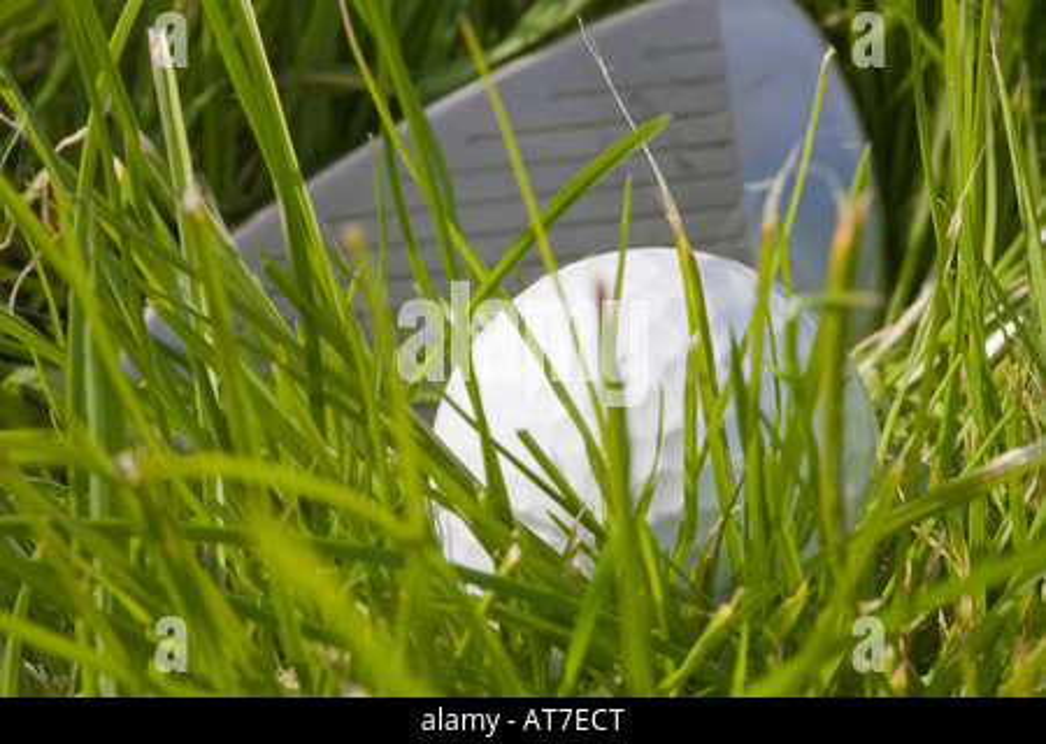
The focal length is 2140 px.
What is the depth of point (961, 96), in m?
0.20
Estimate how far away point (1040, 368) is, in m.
0.21
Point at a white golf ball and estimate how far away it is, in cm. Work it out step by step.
Location: (640, 389)
Endpoints: (440, 435), (849, 366)
Apparent size = sqrt((849 - 440)**2 + (435 - 366)**2) = 415 px
True size ~ 4.0 cm
Distance from the camera = focal length * true size / apparent size = 2140 * 4.0 / 415 = 20.6 cm
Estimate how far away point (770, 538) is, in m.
0.18
